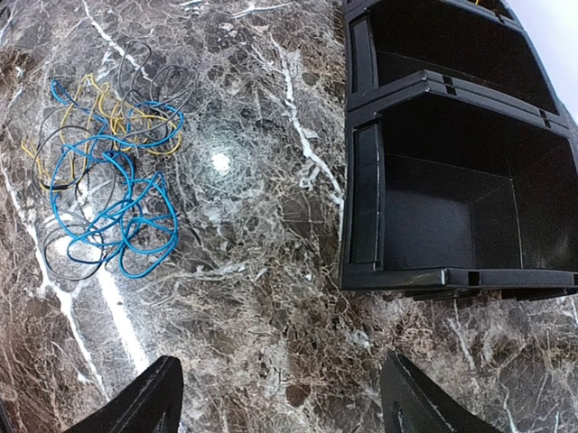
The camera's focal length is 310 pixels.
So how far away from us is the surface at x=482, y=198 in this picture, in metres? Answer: The camera sees the surface at x=482, y=198 at a depth of 0.22 metres.
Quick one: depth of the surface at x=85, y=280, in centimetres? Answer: From the lens, the surface at x=85, y=280 is about 19 centimetres away.
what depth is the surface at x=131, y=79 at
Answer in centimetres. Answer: In this image, the depth of the surface at x=131, y=79 is roughly 25 centimetres.
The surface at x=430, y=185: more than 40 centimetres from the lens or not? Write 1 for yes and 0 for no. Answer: 0
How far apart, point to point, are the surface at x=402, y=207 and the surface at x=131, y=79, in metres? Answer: The 3D distance between the surface at x=402, y=207 and the surface at x=131, y=79 comes to 0.26 metres.
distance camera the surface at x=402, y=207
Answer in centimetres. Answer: In this image, the depth of the surface at x=402, y=207 is roughly 22 centimetres.
